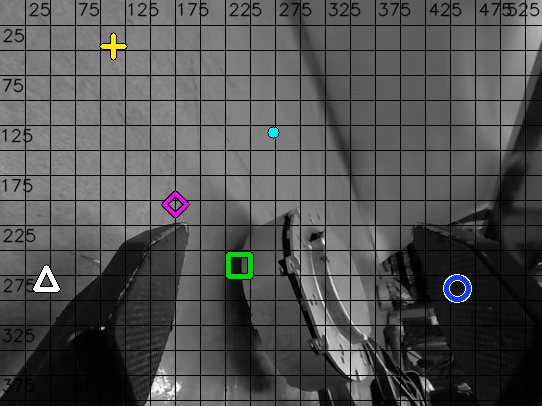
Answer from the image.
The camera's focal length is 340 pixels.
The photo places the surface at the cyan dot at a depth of 30.1 centimeters.
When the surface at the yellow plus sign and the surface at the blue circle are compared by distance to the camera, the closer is the surface at the blue circle.
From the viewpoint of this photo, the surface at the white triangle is 8.3 centimeters away.
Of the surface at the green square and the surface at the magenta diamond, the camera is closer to the surface at the magenta diamond.
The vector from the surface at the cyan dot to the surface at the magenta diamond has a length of 17.8 centimeters.
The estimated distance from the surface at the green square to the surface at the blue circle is 12.7 centimeters.
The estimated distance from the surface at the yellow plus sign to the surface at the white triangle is 8.8 centimeters.
